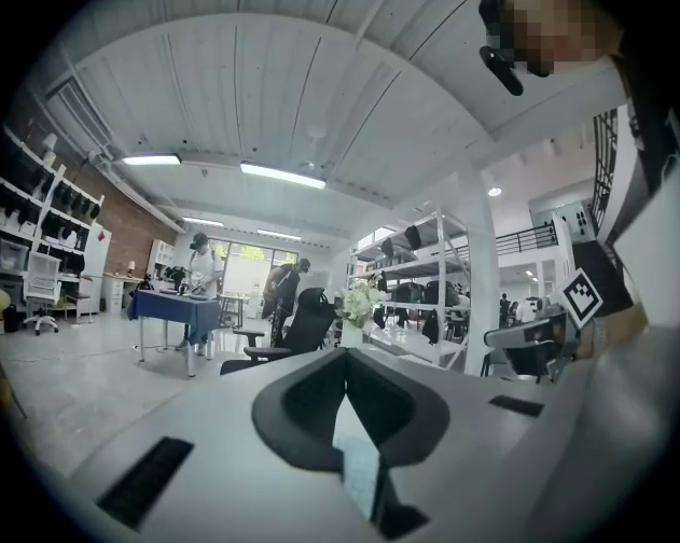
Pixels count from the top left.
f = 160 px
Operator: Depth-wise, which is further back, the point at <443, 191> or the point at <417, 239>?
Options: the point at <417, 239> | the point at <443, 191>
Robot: the point at <443, 191>
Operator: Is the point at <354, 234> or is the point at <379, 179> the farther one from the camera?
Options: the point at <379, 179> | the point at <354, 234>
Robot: the point at <354, 234>
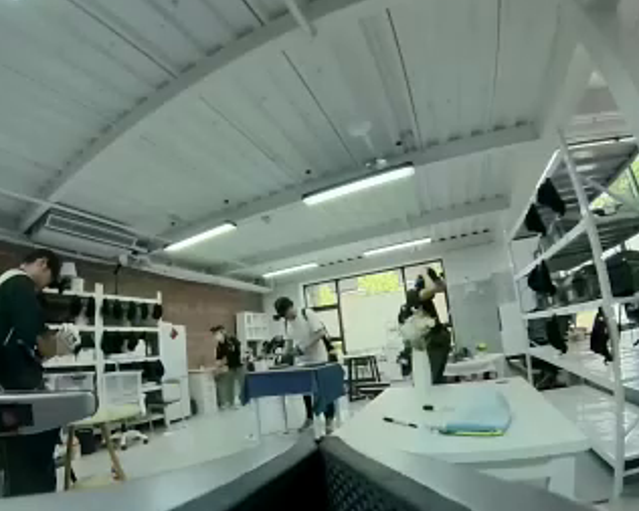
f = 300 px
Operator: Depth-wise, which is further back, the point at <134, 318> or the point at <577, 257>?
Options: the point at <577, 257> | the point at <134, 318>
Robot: the point at <134, 318>
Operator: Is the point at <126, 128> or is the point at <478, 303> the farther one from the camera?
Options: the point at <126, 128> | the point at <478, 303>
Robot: the point at <478, 303>
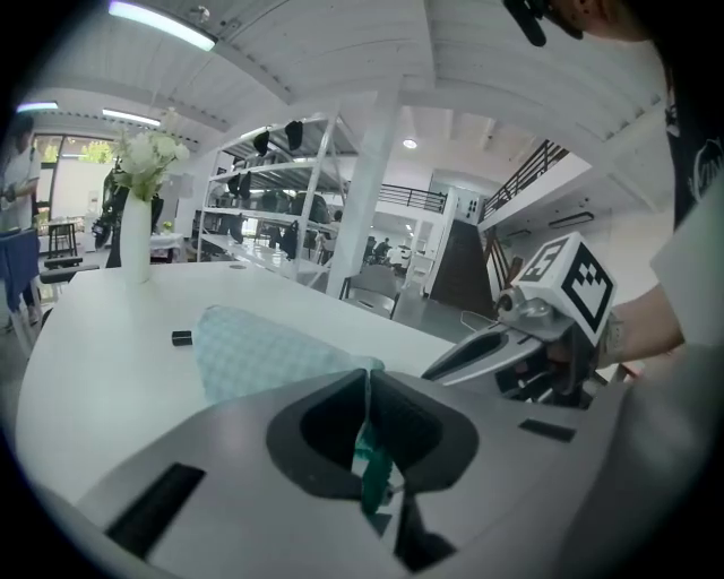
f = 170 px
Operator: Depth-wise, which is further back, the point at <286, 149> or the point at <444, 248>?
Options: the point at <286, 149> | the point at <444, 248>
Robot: the point at <444, 248>
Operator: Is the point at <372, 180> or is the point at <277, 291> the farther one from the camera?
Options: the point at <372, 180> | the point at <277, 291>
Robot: the point at <372, 180>
